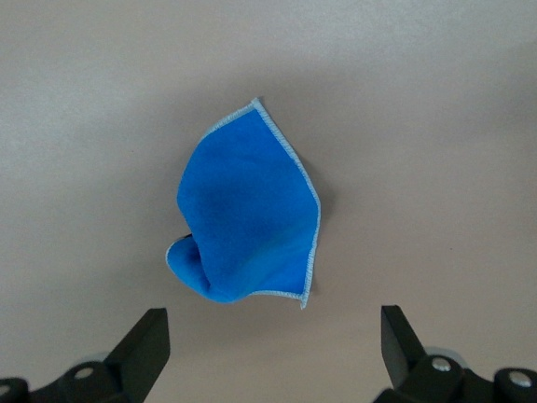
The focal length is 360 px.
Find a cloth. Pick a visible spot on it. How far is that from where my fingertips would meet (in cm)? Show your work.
Where the fingertips would meet: at (276, 312), depth: about 16.4 cm
Cloth: at (249, 204), depth: about 31.2 cm
Ahead = object depth - fingertip depth = 31.2 - 16.4 = 14.8 cm
Right of the fingertips: about -3.3 cm
Down from the fingertips: about -3.9 cm
Distance = sqrt(ahead^2 + right^2 + down^2) = sqrt(14.8^2 + (-3.3)^2 + (-3.9)^2) = 15.7 cm
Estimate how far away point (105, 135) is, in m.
0.33
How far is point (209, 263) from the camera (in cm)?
28.9
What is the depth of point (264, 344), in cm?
41.1
